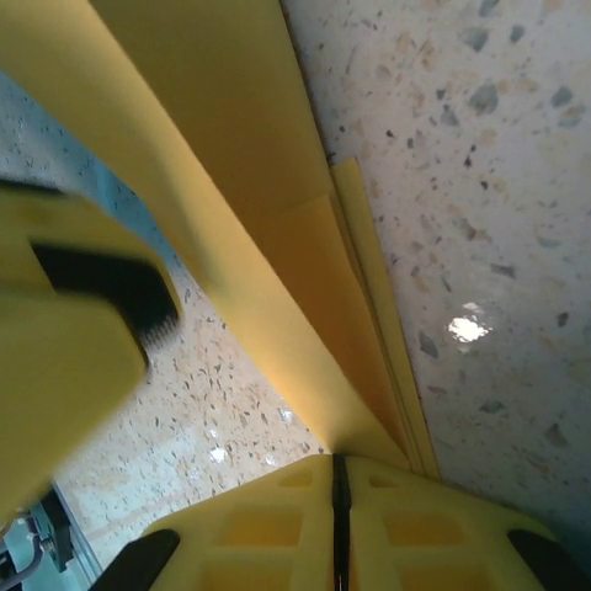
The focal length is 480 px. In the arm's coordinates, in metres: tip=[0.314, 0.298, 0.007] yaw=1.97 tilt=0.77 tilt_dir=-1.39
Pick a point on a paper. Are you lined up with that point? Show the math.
Paper: pixel (248, 184)
Spot straight below the gripper: (351, 472)
Gap right in the image: about -0.009 m
Gap up in the image: about 0.056 m
Image right, in the arm's axes = (cos(yaw), sin(yaw)) = (cos(1.97), sin(1.97)) = (-0.389, 0.921)
Image up, in the arm's axes = (-sin(yaw), cos(yaw)) = (-0.921, -0.389)
Move = gap right * image right + gap up * image up = -0.009 * (-0.389, 0.921) + 0.056 * (-0.921, -0.389) = (-0.048, -0.030) m
New position = tip + move = (0.314, 0.298) + (-0.048, -0.030) = (0.266, 0.268) m
Distance to move = sqrt((-0.048)^2 + (-0.030)^2) = 0.057 m
Lined up (within 0.02 m)? 0.057 >= 0.02, so no
